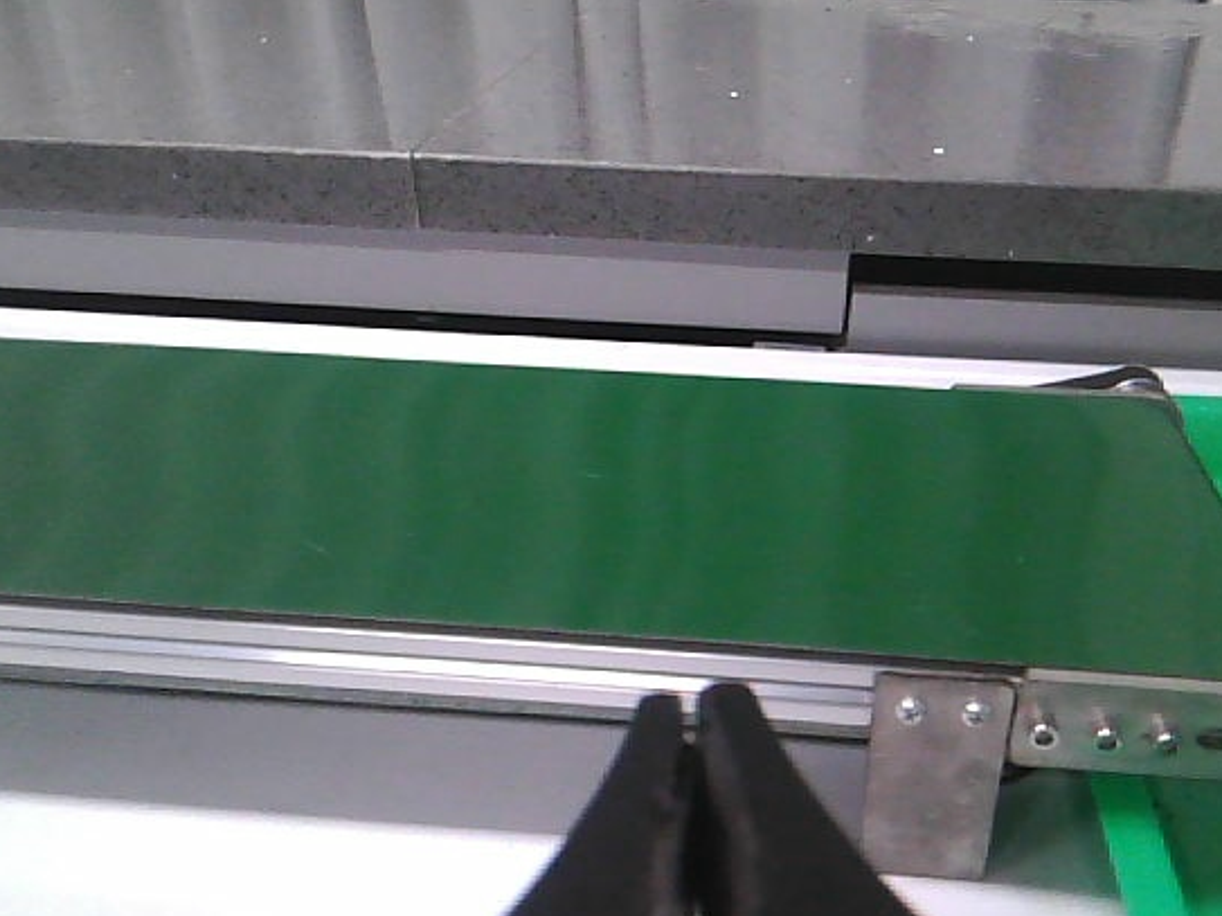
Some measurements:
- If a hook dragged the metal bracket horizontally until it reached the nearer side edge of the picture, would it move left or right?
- right
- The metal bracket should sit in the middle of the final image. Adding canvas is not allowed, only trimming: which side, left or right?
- left
